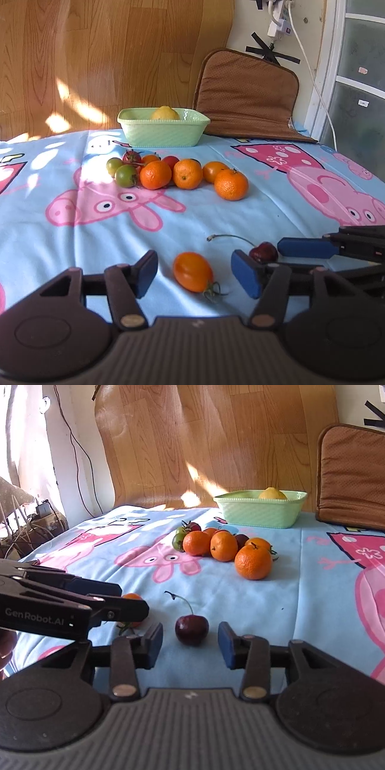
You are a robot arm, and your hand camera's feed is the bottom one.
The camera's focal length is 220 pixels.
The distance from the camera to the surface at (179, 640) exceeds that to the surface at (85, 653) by 9 centimeters.
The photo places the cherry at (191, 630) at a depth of 16 centimeters.
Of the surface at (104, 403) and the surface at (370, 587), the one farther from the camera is the surface at (104, 403).
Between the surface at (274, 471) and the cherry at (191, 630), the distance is 51 centimeters.
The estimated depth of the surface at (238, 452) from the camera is 50 centimeters.
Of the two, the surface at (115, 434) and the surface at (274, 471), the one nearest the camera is the surface at (274, 471).
